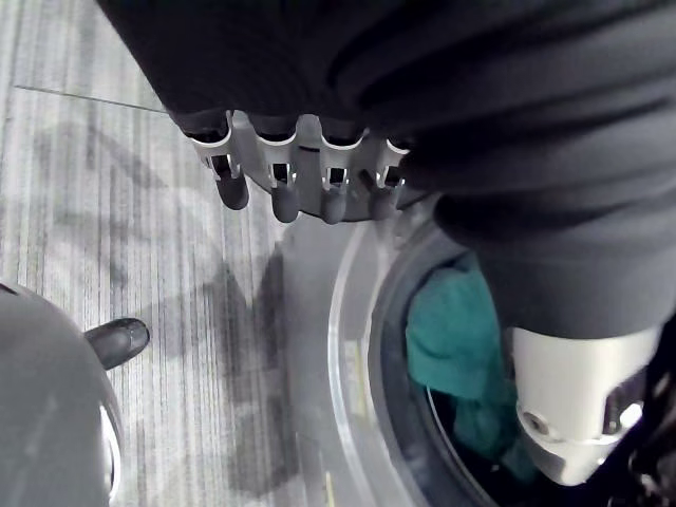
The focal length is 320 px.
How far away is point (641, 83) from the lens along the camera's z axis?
0.042 m

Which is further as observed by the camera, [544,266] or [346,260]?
[346,260]

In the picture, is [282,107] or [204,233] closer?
[282,107]

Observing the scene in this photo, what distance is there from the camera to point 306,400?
607 mm

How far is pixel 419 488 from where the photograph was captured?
325mm

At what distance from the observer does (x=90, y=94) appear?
549 millimetres

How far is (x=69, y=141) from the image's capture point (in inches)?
20.68

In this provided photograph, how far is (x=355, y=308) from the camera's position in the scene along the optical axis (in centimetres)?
42.9

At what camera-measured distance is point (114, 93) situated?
568 mm

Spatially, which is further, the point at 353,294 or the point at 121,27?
the point at 353,294

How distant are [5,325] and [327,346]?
1.497 ft

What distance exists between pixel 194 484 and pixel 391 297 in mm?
463

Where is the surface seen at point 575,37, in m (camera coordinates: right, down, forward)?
(0.029, -0.029, 0.041)

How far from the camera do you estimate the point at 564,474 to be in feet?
0.385

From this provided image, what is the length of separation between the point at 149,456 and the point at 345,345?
0.367 meters

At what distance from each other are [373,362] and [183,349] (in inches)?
13.84

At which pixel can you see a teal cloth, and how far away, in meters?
(454, 337), 0.323 meters

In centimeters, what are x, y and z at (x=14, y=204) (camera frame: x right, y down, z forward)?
(-50.8, -9.0, 48.2)
